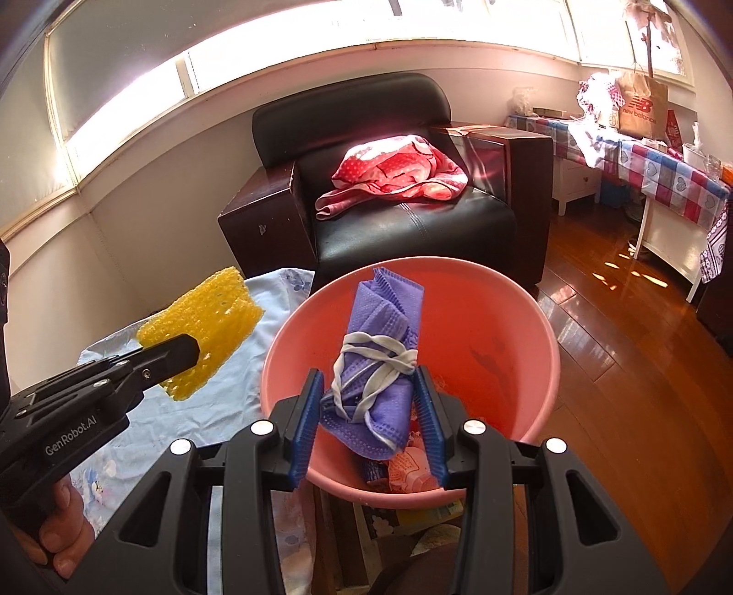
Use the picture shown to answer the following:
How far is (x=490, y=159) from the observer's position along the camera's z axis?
26.46 inches

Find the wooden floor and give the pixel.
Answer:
[632,375]

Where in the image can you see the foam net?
(204, 327)

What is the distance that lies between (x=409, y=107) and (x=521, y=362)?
3.553ft

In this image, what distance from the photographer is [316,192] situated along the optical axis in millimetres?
928

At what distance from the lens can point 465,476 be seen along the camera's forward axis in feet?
0.209

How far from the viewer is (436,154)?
899mm

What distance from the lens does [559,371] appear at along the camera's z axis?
14.3 centimetres

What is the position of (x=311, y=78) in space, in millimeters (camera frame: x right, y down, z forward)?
(-235, -938, 891)

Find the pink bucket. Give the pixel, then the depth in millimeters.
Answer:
[541,330], 176 millimeters

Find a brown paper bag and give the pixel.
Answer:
[642, 108]

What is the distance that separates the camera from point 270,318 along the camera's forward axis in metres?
0.313

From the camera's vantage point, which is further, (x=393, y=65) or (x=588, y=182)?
(x=588, y=182)

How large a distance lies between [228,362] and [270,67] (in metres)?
1.164

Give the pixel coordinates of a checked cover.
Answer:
[660,176]

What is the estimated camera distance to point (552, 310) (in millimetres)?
799

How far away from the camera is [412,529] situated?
10.45 inches

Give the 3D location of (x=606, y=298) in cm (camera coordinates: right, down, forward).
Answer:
(87.1, -1.1, 75.7)

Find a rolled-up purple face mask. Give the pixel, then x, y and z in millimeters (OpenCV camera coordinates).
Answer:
[378, 362], at (5, 26, 117)

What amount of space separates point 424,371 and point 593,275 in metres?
1.159

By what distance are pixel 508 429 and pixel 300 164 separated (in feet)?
3.280

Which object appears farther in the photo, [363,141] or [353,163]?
[363,141]

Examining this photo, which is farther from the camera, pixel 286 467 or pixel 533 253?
pixel 533 253
